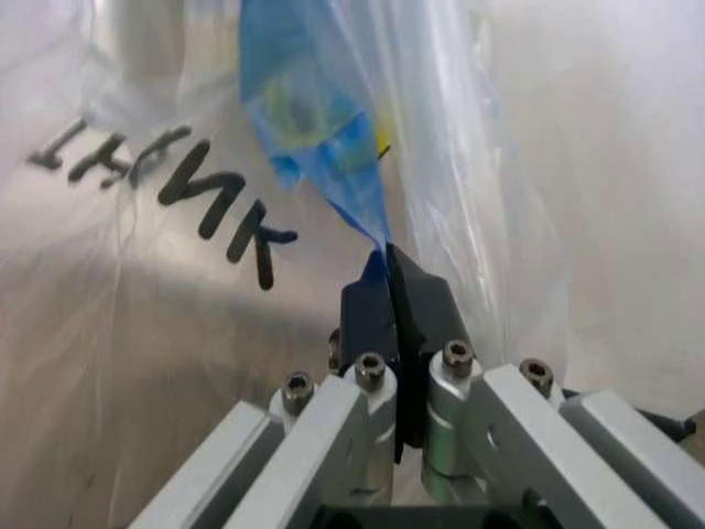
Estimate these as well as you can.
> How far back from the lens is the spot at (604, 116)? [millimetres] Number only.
264
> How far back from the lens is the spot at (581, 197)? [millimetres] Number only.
307
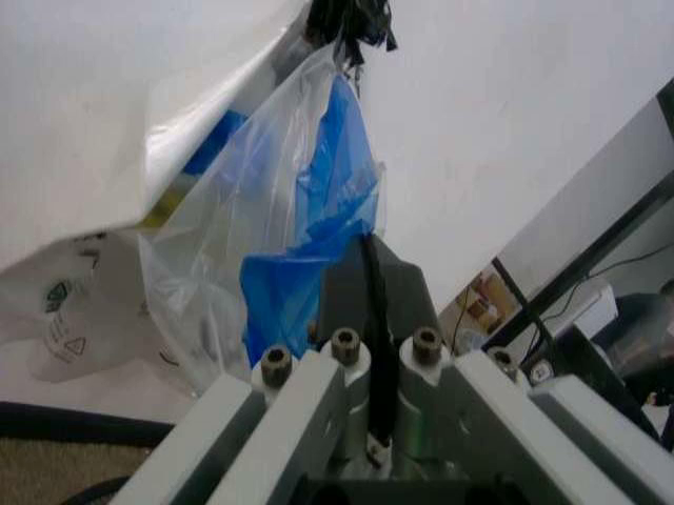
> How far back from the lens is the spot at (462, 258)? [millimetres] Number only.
628
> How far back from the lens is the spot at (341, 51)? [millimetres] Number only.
308
